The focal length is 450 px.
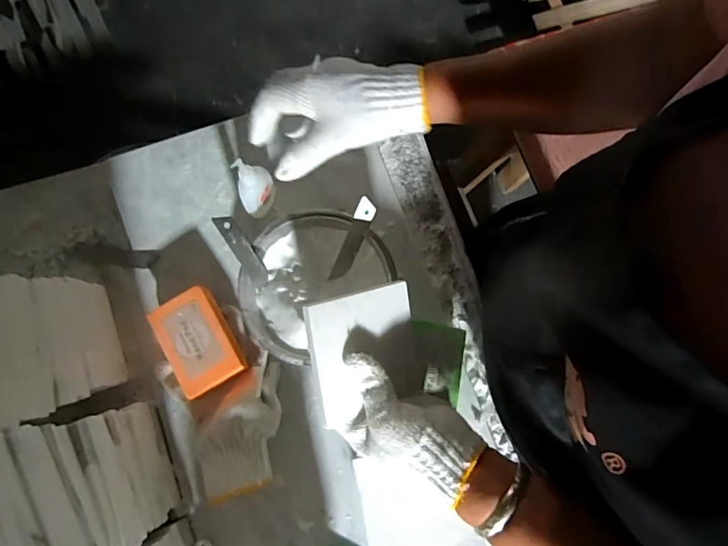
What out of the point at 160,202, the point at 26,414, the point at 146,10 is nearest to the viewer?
the point at 26,414

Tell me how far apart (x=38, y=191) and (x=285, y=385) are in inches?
13.60

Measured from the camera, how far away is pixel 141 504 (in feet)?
1.209

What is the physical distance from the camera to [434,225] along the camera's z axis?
504mm

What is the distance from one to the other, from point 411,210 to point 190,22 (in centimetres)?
132.8

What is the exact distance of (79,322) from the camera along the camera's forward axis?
1.238 ft

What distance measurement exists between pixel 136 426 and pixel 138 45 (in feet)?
4.229

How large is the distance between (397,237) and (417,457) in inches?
9.11

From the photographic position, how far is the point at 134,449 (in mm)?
384

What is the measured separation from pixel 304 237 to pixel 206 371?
0.159m

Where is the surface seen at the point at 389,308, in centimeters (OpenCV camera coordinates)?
(2.2, 3.1, 39.0)

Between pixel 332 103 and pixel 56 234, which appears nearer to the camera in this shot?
pixel 332 103

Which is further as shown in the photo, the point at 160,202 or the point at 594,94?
the point at 160,202

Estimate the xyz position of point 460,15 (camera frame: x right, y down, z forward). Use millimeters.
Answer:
(313, -837, 1484)

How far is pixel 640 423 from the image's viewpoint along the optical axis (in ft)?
0.666

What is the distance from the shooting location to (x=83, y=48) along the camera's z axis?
4.003 feet

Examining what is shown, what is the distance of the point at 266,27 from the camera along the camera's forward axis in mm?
1454

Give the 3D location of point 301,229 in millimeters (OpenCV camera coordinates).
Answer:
(-64, -44, 460)

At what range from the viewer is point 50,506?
0.261 m

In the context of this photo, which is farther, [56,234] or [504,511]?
[56,234]

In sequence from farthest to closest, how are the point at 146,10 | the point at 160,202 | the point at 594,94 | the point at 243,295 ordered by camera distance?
the point at 146,10 → the point at 160,202 → the point at 243,295 → the point at 594,94

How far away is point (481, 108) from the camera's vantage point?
0.362 meters
